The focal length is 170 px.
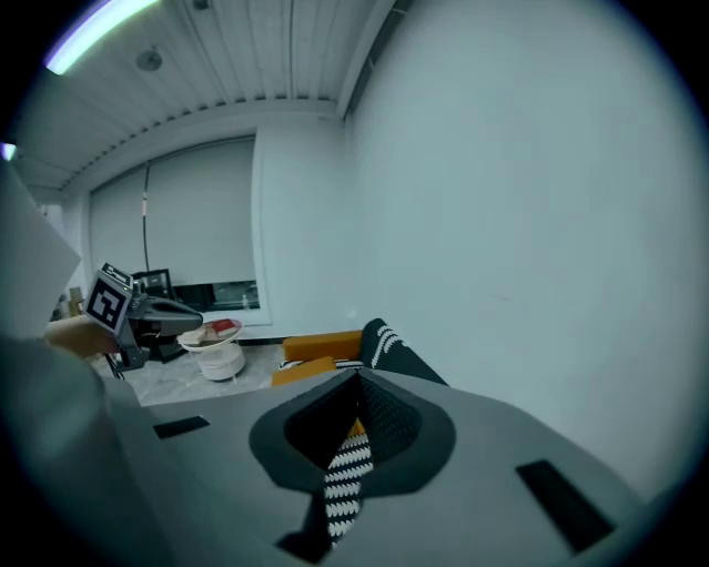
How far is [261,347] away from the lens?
169.7 centimetres

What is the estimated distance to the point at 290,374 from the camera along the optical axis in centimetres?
78.0

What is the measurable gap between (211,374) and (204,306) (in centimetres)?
100.6

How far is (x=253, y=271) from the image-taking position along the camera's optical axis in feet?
5.53

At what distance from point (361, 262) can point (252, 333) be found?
1.46 metres

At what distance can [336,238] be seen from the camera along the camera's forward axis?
1693 mm

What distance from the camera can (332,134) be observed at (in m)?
1.48

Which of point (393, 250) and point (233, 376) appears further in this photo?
point (233, 376)

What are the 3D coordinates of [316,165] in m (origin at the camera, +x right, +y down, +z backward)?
(-0.398, -1.226, -1.524)

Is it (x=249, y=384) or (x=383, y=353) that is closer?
(x=383, y=353)

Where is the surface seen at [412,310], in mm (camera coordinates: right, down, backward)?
(257, 119, -718)

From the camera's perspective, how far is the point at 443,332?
0.53 meters

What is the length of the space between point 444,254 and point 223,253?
205.8cm

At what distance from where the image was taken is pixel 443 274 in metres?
0.53

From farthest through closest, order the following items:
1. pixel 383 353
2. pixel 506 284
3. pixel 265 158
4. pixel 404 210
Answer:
1. pixel 265 158
2. pixel 383 353
3. pixel 404 210
4. pixel 506 284

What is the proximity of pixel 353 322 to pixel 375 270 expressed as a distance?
763mm

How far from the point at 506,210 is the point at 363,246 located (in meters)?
1.04

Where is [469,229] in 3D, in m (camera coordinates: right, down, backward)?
(0.324, -0.154, -0.404)

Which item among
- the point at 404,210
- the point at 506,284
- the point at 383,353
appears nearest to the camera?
the point at 506,284

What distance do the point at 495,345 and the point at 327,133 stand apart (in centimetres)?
223.1

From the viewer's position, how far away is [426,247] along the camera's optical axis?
0.60 m

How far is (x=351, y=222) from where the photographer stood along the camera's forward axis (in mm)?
1612
